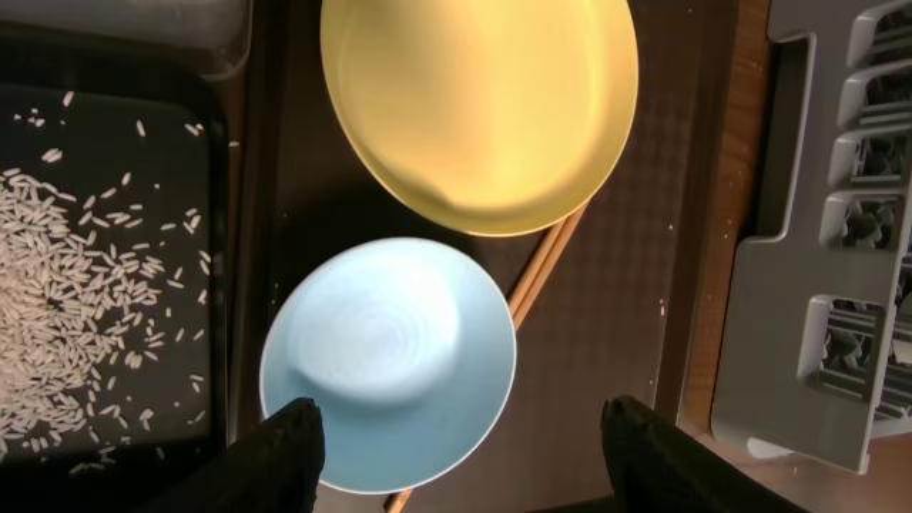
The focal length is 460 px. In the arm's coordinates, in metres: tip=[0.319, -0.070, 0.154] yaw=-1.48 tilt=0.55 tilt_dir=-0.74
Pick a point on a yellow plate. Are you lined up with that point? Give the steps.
Yellow plate: pixel (482, 86)
Going straight down, the gripper lands at: (330, 295)
Gap right in the image ≈ 0.084 m
Gap up in the image ≈ 0.114 m
Image right, in the arm's axes = (cos(yaw), sin(yaw)) = (cos(-1.48), sin(-1.48)) = (0.091, -0.996)
Image up, in the arm's axes = (-sin(yaw), cos(yaw)) = (0.996, 0.091)
Move = gap right * image right + gap up * image up = 0.084 * (0.091, -0.996) + 0.114 * (0.996, 0.091) = (0.121, -0.073) m
Goal = tip + move = (0.319, -0.070) + (0.121, -0.073) = (0.440, -0.143) m
Distance to move = sqrt(0.121^2 + (-0.073)^2) = 0.141 m
Lined up (within 0.02 m)? 0.141 >= 0.02, so no
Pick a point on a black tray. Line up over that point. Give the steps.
Black tray: pixel (131, 87)
Going straight down, the gripper lands at: (330, 295)
Gap right in the image ≈ -0.082 m
Gap up in the image ≈ 0.094 m
Image right, in the arm's axes = (cos(yaw), sin(yaw)) = (cos(-1.48), sin(-1.48)) = (0.091, -0.996)
Image up, in the arm's axes = (-sin(yaw), cos(yaw)) = (0.996, 0.091)
Move = gap right * image right + gap up * image up = -0.082 * (0.091, -0.996) + 0.094 * (0.996, 0.091) = (0.086, 0.090) m
Goal = tip + move = (0.319, -0.070) + (0.086, 0.090) = (0.405, 0.020) m
Distance to move = sqrt(0.086^2 + 0.090^2) = 0.124 m
Already lined up (within 0.02 m)? 0.124 >= 0.02, so no
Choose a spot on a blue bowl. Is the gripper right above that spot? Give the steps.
Blue bowl: pixel (391, 341)
Going straight down, the gripper lands at: (330, 295)
Gap right in the image ≈ 0.032 m
Gap up in the image ≈ -0.027 m
Image right, in the arm's axes = (cos(yaw), sin(yaw)) = (cos(-1.48), sin(-1.48)) = (0.091, -0.996)
Image up, in the arm's axes = (-sin(yaw), cos(yaw)) = (0.996, 0.091)
Move = gap right * image right + gap up * image up = 0.032 * (0.091, -0.996) + (-0.027) * (0.996, 0.091) = (-0.024, -0.034) m
Goal = tip + move = (0.319, -0.070) + (-0.024, -0.034) = (0.295, -0.104) m
Distance to move = sqrt((-0.024)^2 + (-0.034)^2) = 0.042 m
Lined up (within 0.02 m)? 0.042 >= 0.02, so no
